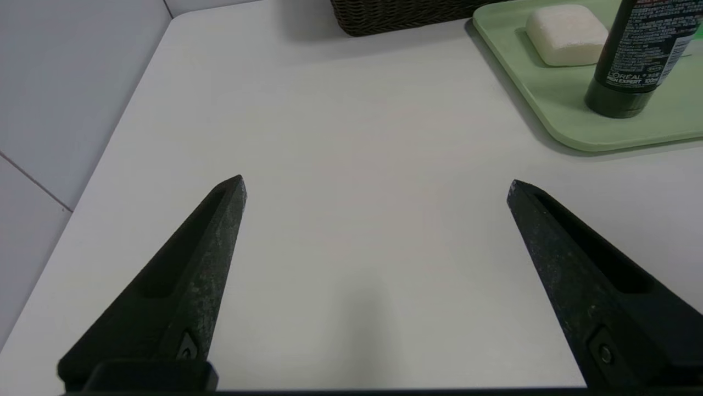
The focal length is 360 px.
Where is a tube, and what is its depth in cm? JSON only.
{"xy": [655, 25], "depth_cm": 25.5}
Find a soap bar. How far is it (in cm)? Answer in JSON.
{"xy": [567, 33], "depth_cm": 35.4}
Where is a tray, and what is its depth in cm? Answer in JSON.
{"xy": [552, 87], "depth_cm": 34.5}
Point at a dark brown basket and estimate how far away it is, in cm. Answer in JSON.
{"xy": [367, 17], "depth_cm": 43.1}
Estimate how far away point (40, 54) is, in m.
0.308
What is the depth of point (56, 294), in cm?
26.2
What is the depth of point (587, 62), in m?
0.356
